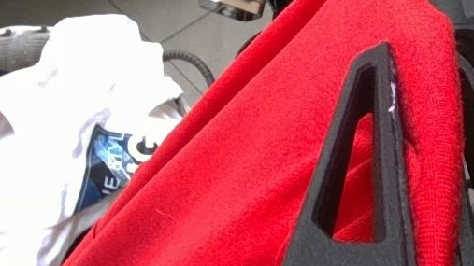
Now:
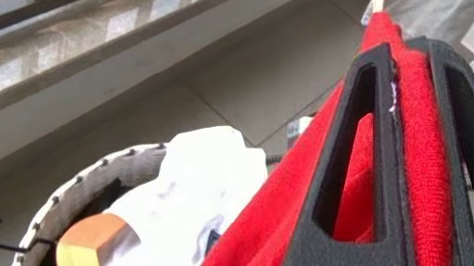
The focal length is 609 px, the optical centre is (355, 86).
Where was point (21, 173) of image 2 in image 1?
out of view
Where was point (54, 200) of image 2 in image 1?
out of view
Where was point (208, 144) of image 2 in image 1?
[98, 32]
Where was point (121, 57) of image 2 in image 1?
out of view
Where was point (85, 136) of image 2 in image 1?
out of view
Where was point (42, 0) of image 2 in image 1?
out of view
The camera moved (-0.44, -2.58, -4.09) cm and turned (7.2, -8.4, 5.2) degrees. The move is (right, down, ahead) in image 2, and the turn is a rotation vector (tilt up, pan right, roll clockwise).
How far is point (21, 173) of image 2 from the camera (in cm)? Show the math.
Same point in image 1: out of view, so can't triangulate
Estimated depth ≈ 108.5 cm
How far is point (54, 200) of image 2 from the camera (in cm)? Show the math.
Same point in image 1: out of view, so can't triangulate
Estimated depth ≈ 74.0 cm
